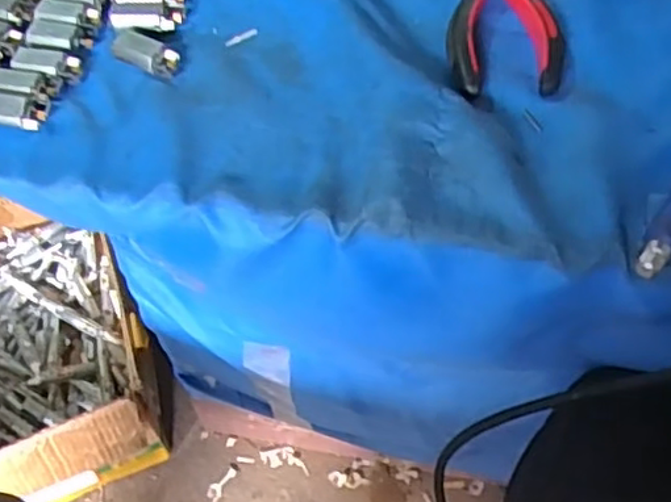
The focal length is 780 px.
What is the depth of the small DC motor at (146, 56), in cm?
48.9
